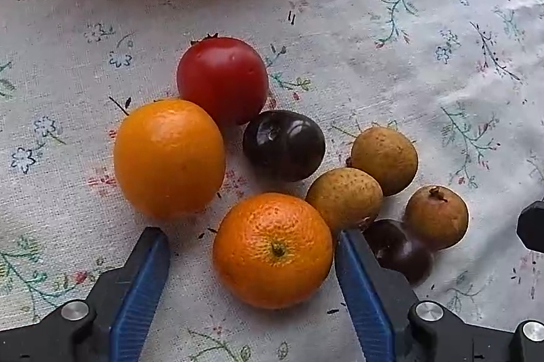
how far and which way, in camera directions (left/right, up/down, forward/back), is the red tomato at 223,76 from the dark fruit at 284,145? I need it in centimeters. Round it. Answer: Left 2 cm, up 2 cm, back 0 cm
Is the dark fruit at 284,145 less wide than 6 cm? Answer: Yes
